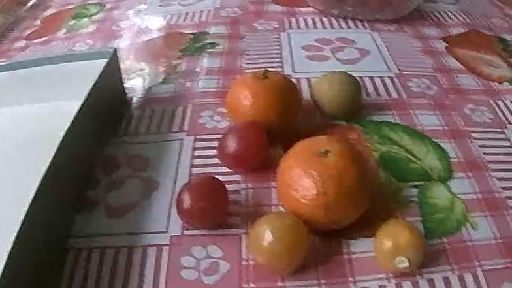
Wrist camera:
<question>Tell me how wide the brown-green fruit is. Roughly is fine.</question>
<answer>3 cm</answer>
<question>Pick the nearer of the white tray and the brown-green fruit.
Options: the brown-green fruit | the white tray</question>
<answer>the white tray</answer>
<question>Straight-line distance, the white tray at (86,144) to the brown-green fruit at (337,93)?
Options: 13 cm | 5 cm | 8 cm | 22 cm</question>
<answer>13 cm</answer>
